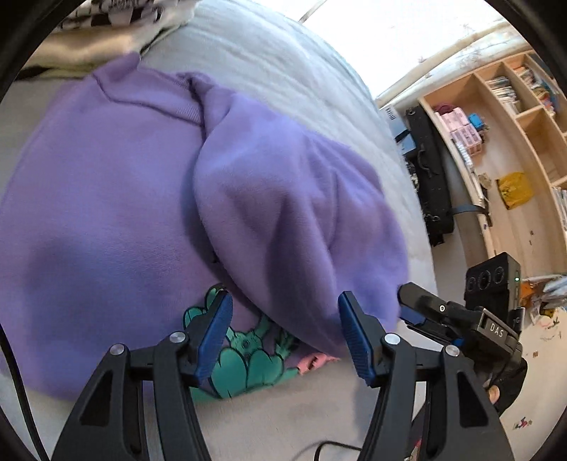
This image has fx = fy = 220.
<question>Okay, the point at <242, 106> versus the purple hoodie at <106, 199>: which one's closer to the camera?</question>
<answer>the purple hoodie at <106, 199></answer>
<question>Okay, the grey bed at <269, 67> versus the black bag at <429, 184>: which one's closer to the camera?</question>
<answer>the grey bed</answer>
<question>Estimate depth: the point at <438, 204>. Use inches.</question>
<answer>35.2in</answer>
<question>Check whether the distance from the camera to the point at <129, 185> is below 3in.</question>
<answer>no</answer>
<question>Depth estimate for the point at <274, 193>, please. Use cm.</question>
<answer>12.3cm</answer>
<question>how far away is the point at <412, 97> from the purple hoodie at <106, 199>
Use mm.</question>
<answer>1560mm</answer>
